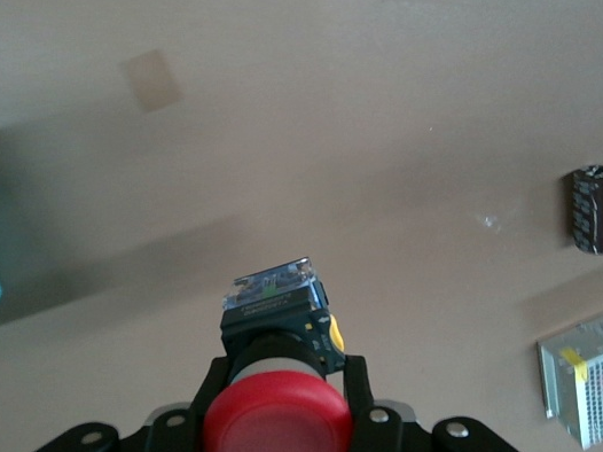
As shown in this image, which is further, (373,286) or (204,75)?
(373,286)

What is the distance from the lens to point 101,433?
0.112 meters

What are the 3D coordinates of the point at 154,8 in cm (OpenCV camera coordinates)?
(-7.8, -11.5, 23.3)

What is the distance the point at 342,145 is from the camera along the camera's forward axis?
27.9cm

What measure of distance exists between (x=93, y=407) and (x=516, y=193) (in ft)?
1.111

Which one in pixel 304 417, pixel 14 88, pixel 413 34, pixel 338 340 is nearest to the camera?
pixel 304 417

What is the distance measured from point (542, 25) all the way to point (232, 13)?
0.195 meters

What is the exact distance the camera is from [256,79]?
0.839 feet

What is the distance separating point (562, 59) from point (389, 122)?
0.125 meters

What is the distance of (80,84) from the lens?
0.242 m

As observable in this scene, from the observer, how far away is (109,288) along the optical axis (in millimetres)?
289

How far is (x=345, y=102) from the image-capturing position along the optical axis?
0.269 meters

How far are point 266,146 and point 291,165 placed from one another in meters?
0.020

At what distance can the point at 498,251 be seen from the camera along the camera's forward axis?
0.332 meters

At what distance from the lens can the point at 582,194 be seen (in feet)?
1.014

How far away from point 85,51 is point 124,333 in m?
0.178

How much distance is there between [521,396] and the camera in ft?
1.305

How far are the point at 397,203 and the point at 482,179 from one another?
2.52 inches

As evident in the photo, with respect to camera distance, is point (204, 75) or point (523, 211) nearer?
point (204, 75)

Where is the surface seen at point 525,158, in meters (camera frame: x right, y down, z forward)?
(0.158, -0.047, 0.306)

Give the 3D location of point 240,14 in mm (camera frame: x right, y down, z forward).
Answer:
(-34, -116, 241)

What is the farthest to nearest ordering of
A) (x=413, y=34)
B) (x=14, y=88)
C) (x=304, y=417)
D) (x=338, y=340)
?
(x=413, y=34), (x=14, y=88), (x=338, y=340), (x=304, y=417)
